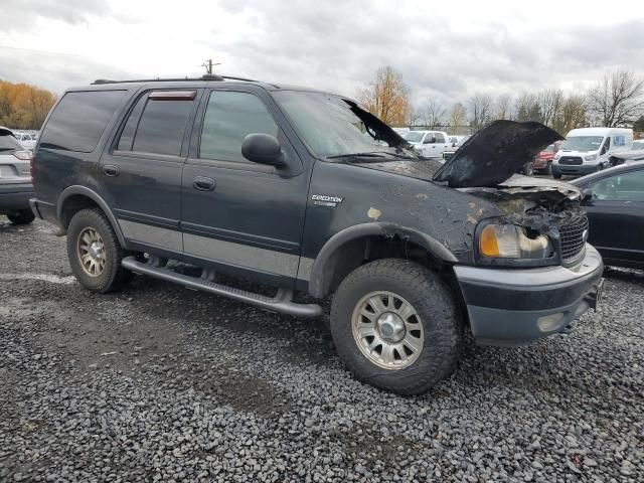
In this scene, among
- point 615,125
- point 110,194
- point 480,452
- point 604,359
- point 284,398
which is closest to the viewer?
point 480,452

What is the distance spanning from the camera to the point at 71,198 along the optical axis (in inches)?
188

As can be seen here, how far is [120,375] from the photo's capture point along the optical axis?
3217 mm

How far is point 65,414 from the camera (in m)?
2.75

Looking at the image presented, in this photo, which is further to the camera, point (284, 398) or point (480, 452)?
point (284, 398)

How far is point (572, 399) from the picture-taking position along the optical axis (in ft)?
10.0

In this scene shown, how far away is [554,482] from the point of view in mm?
2311

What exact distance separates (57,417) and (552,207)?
3.30 metres

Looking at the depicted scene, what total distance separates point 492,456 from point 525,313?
791mm

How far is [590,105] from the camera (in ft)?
177

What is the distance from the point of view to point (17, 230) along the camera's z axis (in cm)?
800

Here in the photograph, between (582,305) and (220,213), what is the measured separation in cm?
261

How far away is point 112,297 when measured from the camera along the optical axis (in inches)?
186

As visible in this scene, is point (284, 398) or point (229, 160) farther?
point (229, 160)

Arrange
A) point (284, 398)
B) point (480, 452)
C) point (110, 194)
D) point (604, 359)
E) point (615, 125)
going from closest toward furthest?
point (480, 452)
point (284, 398)
point (604, 359)
point (110, 194)
point (615, 125)

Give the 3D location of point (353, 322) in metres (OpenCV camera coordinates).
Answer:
(0.21, 0.54, 3.14)

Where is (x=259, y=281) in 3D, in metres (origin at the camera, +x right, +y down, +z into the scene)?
(-0.49, 0.31, 3.68)

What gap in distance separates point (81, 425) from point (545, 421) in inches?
105

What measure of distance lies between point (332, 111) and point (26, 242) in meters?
5.66

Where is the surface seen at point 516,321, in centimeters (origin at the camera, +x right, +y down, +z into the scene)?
(111, 46, 271)

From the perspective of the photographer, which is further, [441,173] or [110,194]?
[110,194]

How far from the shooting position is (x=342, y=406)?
2.91m

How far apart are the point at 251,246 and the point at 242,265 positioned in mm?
201
